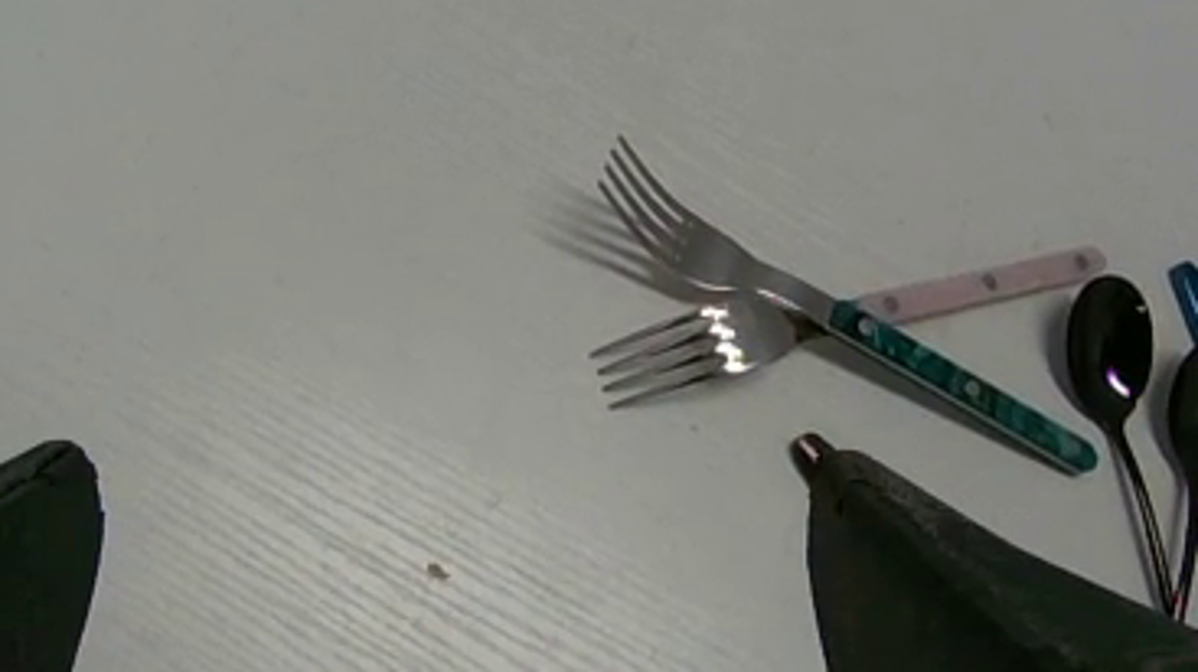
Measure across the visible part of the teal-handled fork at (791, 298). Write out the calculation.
Actual span ≈ 18.3 cm
Edges: (605, 177), (1028, 453)
Span in pixels = sqrt((1028 - 605)^2 + (453 - 177)^2) = 505 px
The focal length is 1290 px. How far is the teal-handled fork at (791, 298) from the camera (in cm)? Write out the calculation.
Depth = focal length * actual span / span in pixels = 1290 * 18.3 / 505 = 46.7 cm
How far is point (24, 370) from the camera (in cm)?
38.7
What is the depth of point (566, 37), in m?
0.476
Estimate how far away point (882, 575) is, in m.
0.120
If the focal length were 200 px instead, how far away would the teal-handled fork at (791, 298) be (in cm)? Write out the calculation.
Depth = focal length * actual span / span in pixels = 200 * 18.3 / 505 = 7.2 cm
